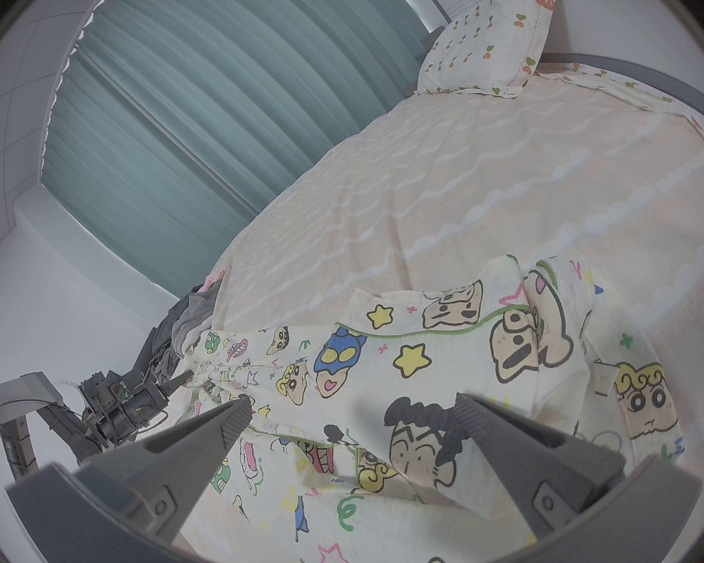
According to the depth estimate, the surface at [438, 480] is 6.7 cm from the camera.
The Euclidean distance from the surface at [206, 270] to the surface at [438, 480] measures 239.1 cm.
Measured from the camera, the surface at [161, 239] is 161.9 cm away.
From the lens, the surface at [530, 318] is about 9.1 cm away.
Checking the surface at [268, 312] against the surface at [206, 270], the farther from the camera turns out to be the surface at [206, 270].
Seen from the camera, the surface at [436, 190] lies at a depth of 25.1 cm.
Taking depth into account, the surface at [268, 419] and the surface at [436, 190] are 31.5 cm apart.
